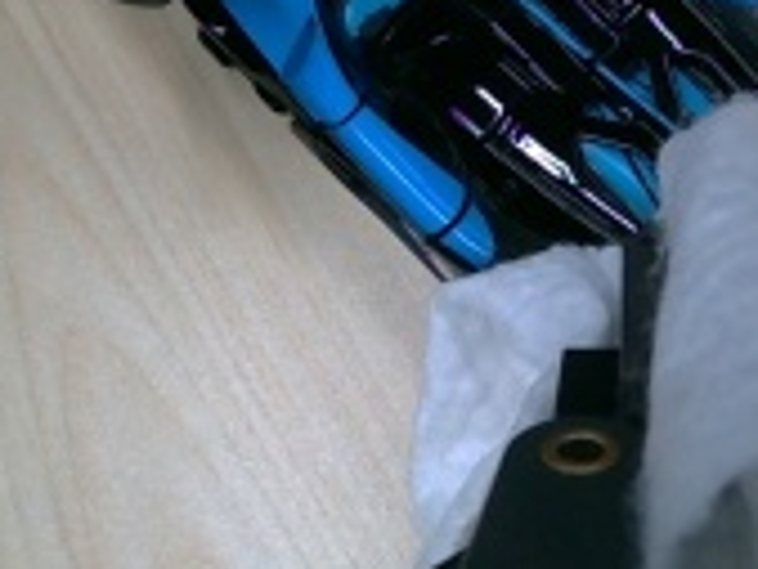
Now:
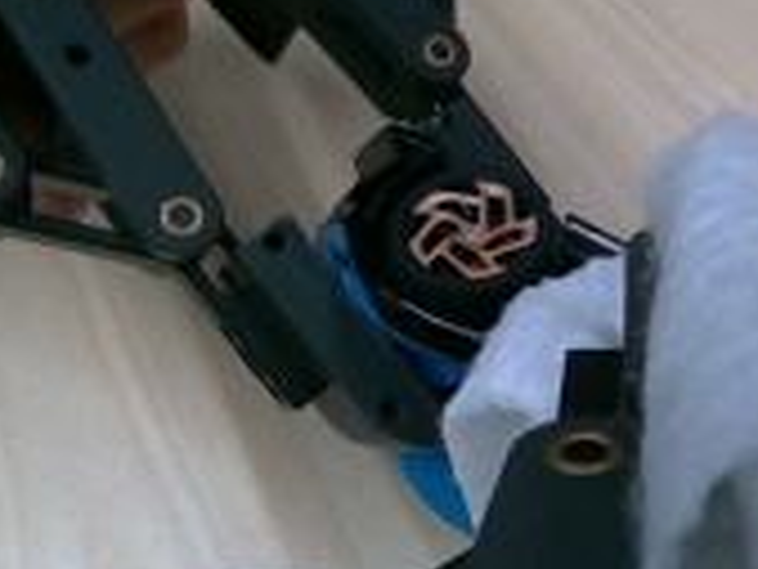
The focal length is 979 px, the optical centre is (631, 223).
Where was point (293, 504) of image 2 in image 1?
[188, 113]
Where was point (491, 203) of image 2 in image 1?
moved
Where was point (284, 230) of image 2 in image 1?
moved
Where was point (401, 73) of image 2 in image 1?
moved
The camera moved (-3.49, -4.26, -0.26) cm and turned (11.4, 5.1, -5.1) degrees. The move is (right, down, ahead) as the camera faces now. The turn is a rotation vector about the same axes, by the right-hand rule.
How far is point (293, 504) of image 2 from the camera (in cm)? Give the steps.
Match in image 1: (188, 113)
Lens distortion: small
With the camera's turn undone = (188, 113) rotated by (-11.4, -5.1, 5.1) degrees = (85, 263)
Shift in y = 263 − 504 = -241 px
Pixels from centre = 263 − 223 = 40 px
Depth = (focal length × move down − pixels from centre × move ahead) / shift = (979 × (-4.26) − 40 × (-0.26)) / (-241) = (-4170.54 − (-10.4)) / (-241) = -4160.14 / (-241) = 17.3 cm
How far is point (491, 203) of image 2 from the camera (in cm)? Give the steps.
Match in image 1: it moved, so can't triangulate
Estimated depth ≈ 14.1 cm
